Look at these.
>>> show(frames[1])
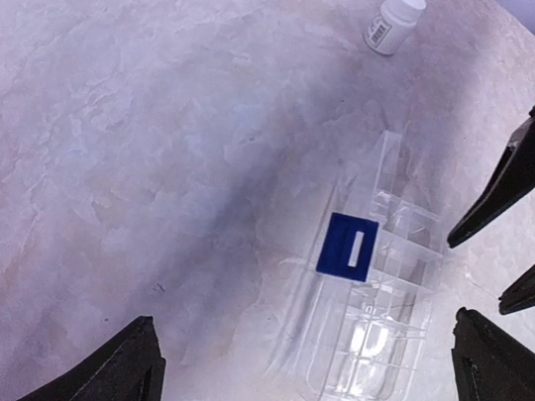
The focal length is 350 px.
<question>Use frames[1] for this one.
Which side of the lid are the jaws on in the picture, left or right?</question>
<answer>Left.</answer>
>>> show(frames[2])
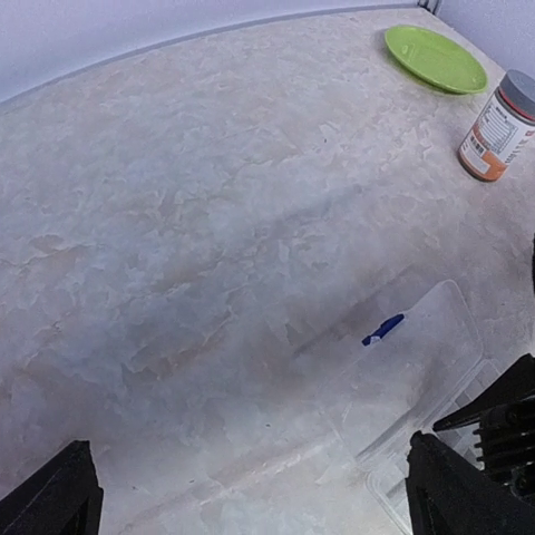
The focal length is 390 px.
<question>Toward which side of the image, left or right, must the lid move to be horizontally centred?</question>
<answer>Left.</answer>
